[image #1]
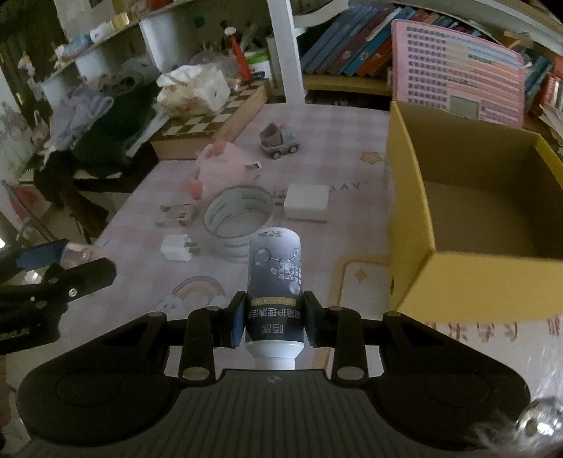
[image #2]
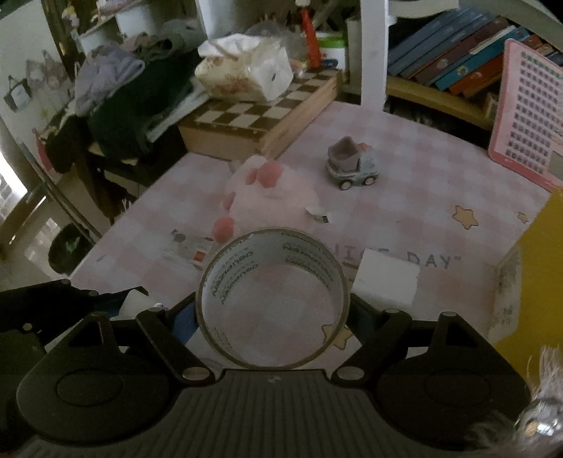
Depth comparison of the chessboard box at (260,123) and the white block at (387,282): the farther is the chessboard box.
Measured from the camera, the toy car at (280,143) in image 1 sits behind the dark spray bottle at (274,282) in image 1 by 26 centimetres.
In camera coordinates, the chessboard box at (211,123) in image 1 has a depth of 43 centimetres.
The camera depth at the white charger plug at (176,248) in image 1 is 29 centimetres.
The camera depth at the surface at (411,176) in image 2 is 29 centimetres.
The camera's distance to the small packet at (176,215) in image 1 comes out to 34 centimetres.
